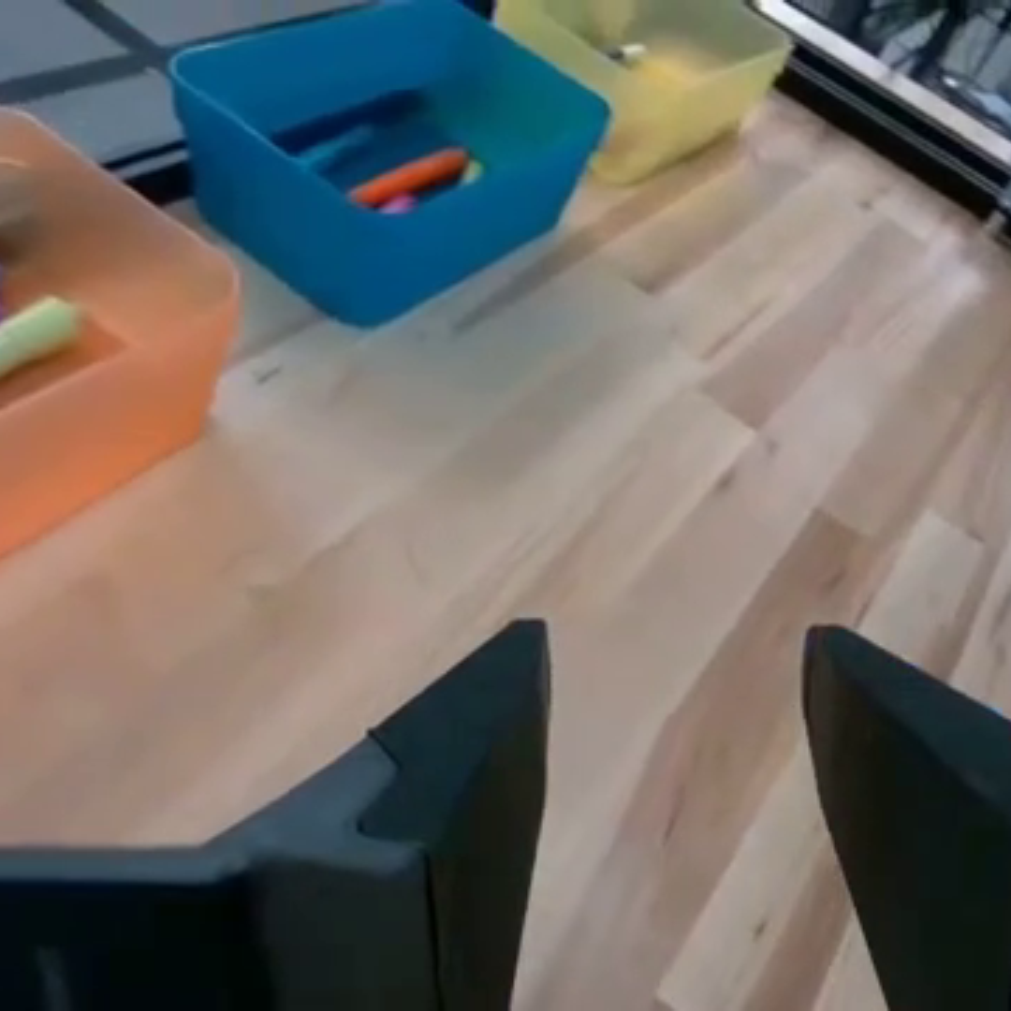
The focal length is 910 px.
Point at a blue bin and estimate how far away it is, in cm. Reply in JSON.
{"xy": [369, 262], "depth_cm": 37.5}
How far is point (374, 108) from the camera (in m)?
0.49
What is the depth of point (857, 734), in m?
0.09
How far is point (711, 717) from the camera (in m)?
0.34
